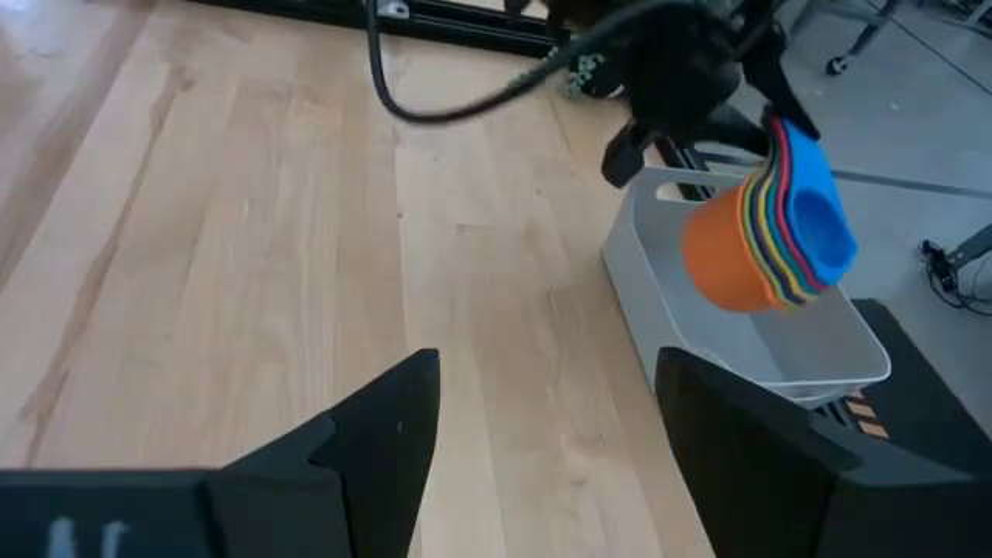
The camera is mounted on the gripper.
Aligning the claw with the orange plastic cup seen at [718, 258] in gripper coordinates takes 12.4 centimetres to the right and 3.8 centimetres down.
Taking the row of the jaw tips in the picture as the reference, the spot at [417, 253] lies above it.
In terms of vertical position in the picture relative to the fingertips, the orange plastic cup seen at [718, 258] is further up.
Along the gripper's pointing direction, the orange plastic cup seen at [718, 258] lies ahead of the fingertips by 19.6 centimetres.
